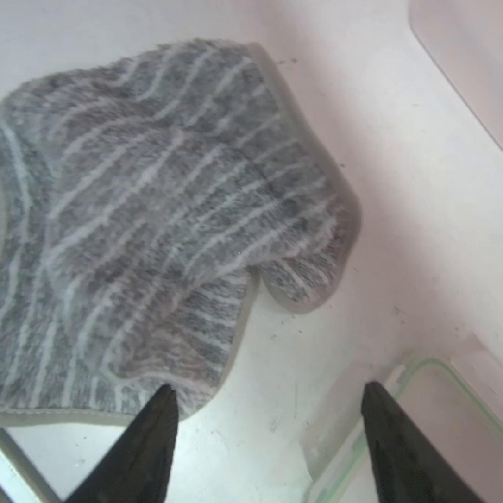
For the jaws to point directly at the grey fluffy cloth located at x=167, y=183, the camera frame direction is up.
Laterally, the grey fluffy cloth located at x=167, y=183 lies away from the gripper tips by 4.2 centimetres to the left.
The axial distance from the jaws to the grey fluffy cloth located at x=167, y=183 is 5.9 centimetres.
